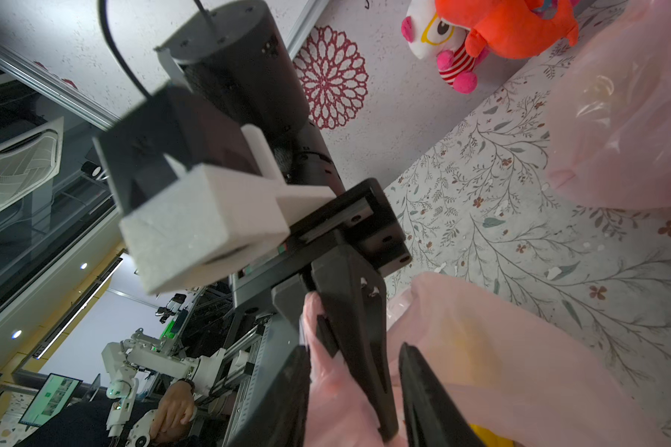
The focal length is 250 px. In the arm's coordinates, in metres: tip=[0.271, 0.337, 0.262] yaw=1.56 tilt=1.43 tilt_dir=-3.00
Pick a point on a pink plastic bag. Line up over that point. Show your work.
Pink plastic bag: at (632, 100)
Where the gripper would land: (356, 361)
Error right in the picture ≈ 0.187 m
Error up in the picture ≈ 0.180 m
Picture right, in the arm's axes = (cos(yaw), sin(yaw)) = (cos(1.56), sin(1.56)) = (0.011, 1.000)
Picture up, in the arm's axes = (-sin(yaw), cos(yaw)) = (-1.000, 0.011)
Move = error right × picture right + error up × picture up = 0.187 × (0.011, 1.000) + 0.180 × (-1.000, 0.011) = (-0.178, 0.189) m
Target = tip + move = (0.271, 0.337) + (-0.178, 0.189) = (0.093, 0.526) m
Length of the move = √((-0.178)² + 0.189²) = 0.260 m
Lined up before moving (within 0.02 m)? 0.260 ≥ 0.02, so no
